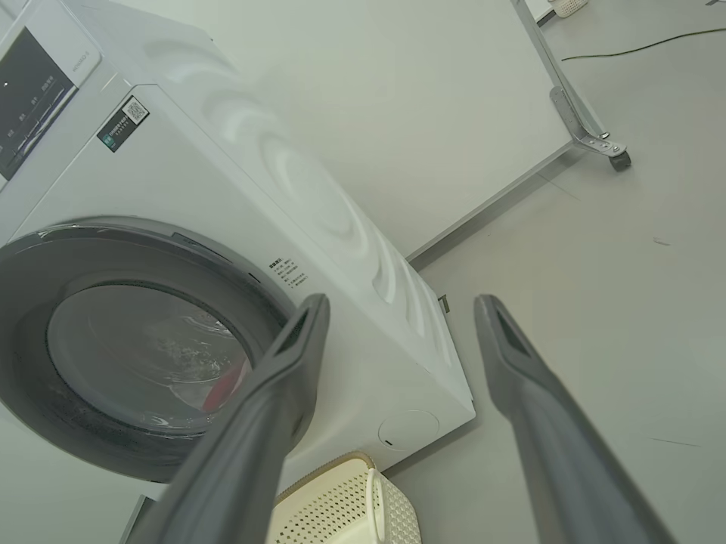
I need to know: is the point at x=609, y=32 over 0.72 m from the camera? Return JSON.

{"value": true}

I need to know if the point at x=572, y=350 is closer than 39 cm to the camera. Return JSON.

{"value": false}

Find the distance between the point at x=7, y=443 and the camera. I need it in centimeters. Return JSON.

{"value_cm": 106.8}

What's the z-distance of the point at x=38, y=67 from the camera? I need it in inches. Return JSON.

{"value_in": 16.1}

